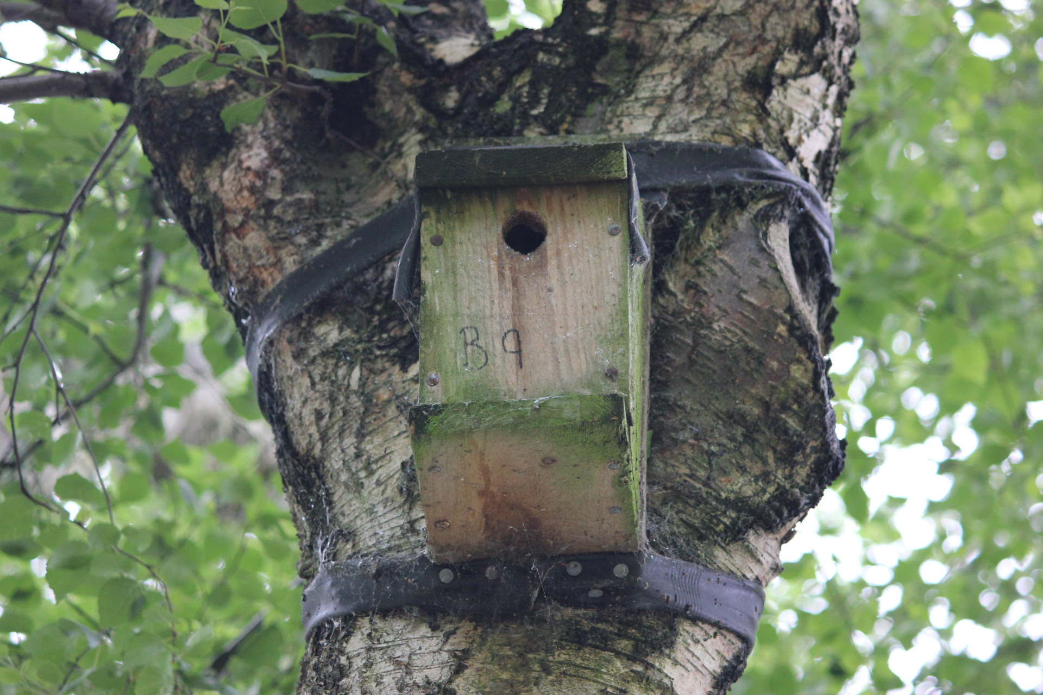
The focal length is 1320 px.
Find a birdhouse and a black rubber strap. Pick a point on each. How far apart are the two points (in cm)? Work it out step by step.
Birdhouse: at (532, 353), depth ≈ 76.2 cm
Black rubber strap: at (404, 224), depth ≈ 89.2 cm
Difference across the image ≈ 12.1 cm
Depth difference = 89.2 − 76.2 = 13.0 cm
Total distance = √(difference across the image² + depth difference²) = √(12.1² + 13.0²) = 17.8 cm
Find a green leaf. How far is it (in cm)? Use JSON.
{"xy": [335, 75], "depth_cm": 90.2}
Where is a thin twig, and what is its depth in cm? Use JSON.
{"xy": [42, 289], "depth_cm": 108.6}
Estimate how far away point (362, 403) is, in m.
0.877
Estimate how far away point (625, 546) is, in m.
0.783
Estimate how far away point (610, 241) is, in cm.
78.5
